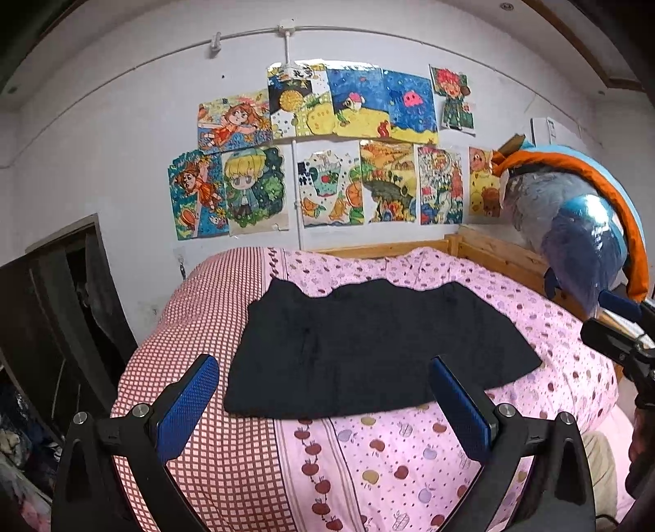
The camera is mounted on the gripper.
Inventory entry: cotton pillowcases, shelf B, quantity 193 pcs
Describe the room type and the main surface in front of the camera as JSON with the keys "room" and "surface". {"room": "bedroom", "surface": "bed with patterned pink bedding"}
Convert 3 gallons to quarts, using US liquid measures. Three US gallons equal 12 quarts.
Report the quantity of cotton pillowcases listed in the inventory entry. 193 pcs
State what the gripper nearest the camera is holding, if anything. Nothing; its jaws are empty.
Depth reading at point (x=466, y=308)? The depth is 452 mm.
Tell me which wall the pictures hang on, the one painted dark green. They're on a white wall, not dark green.
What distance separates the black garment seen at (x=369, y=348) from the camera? The camera is 320 mm from the black garment seen at (x=369, y=348).
